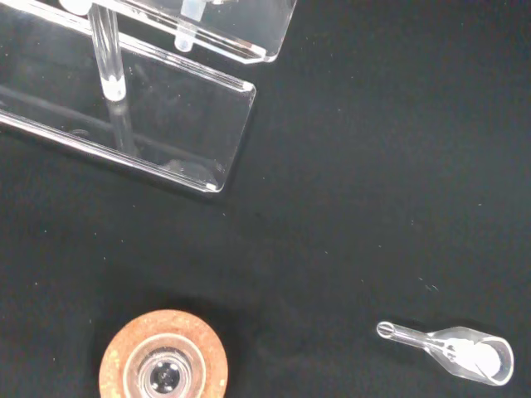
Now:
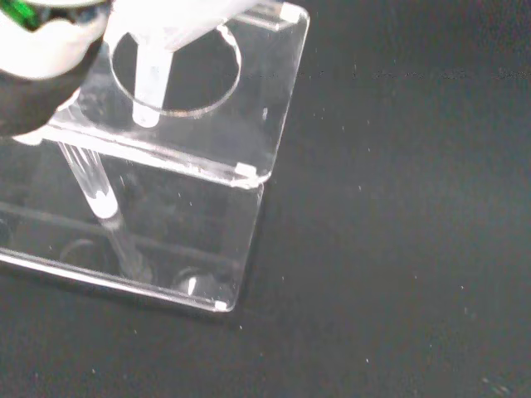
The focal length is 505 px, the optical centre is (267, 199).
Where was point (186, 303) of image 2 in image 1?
[180, 182]
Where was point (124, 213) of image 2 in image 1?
[130, 100]
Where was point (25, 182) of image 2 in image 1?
[42, 59]
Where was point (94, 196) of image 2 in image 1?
[107, 79]
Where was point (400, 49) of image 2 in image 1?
out of view
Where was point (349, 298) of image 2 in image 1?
[318, 198]
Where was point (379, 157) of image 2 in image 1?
[361, 83]
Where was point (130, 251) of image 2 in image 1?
[134, 133]
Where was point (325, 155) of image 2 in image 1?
[314, 74]
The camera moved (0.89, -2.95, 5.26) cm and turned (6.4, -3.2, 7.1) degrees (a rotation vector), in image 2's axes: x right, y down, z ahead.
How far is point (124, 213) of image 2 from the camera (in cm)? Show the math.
Match in image 1: (130, 100)
Lens distortion: small
Corrected for the turn = (130, 100) rotated by (-6.4, 3.2, -7.1) degrees = (154, 174)
Disparity in y = 174 - 213 = -39 px
Pixels from centre = 174 - 199 = -25 px
Depth = (focal length * move down - pixels from centre * move ahead) / disparity = (505 * (-2.95) - (-25) * 5.26) / (-39) = (-1489.75 - (-131.5)) / (-39) = -1358.25 / (-39) = 34.8 cm
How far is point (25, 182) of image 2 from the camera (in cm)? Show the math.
Match in image 1: (42, 59)
Lens distortion: small
Corrected for the turn = (42, 59) rotated by (-6.4, 3.2, -7.1) degrees = (68, 146)
Disparity in x = 68 - 25 = 43 px
Pixels from centre = 68 - 267 = -199 px
Depth = (focal length * move right - pixels from centre * move ahead) / disparity = (505 * 0.89 - (-199) * 5.26) / 43 = (449.45 - (-1046.74)) / 43 = 1496.19 / 43 = 34.8 cm
